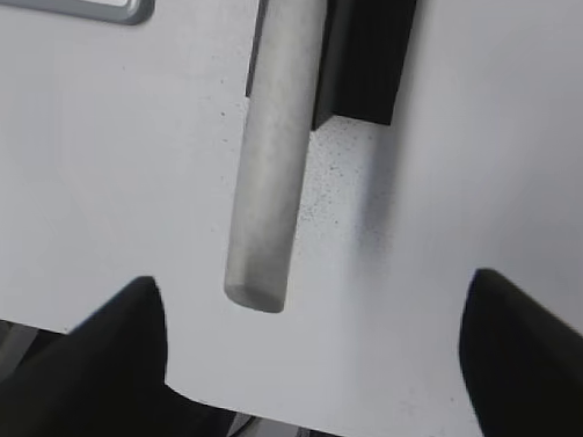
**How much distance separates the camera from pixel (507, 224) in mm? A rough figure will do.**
303 millimeters

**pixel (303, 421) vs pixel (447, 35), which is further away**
Pixel (303, 421)

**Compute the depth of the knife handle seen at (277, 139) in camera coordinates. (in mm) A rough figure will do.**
161 millimeters

